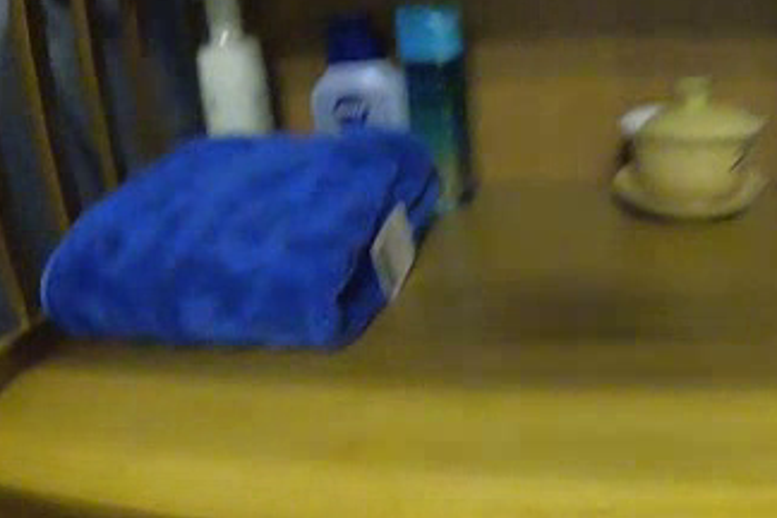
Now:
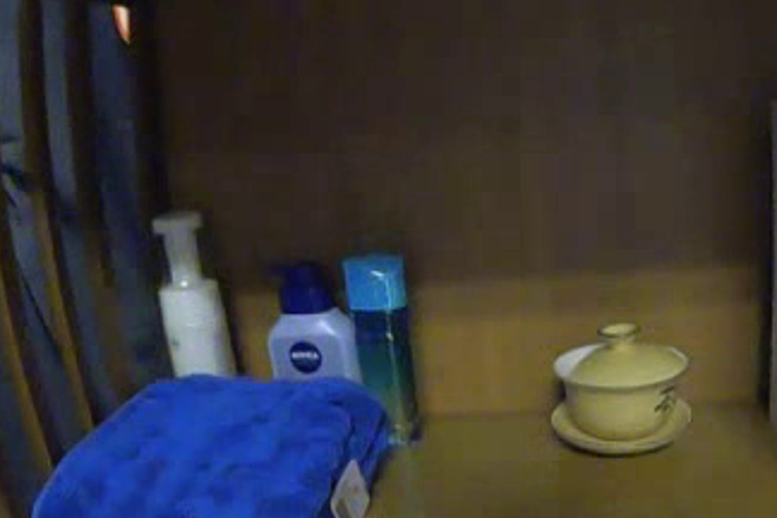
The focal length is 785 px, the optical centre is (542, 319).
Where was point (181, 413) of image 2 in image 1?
[211, 169]
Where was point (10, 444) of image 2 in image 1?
[26, 211]
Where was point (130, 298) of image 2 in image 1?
[165, 66]
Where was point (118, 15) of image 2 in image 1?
out of view
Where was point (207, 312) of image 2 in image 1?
[247, 70]
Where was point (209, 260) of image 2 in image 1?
[252, 19]
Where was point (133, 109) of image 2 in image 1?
out of view
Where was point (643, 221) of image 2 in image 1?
out of view
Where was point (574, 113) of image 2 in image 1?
out of view
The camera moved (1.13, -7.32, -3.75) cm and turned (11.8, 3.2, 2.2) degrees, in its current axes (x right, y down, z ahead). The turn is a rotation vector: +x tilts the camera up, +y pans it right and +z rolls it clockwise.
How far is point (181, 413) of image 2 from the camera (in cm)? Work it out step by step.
Match in image 1: (211, 169)
Lens distortion: too large to triangulate
Estimated depth ≈ 47.9 cm
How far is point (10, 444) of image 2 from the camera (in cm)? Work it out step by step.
Match in image 1: (26, 211)
Lens distortion: too large to triangulate
Estimated depth ≈ 38.4 cm
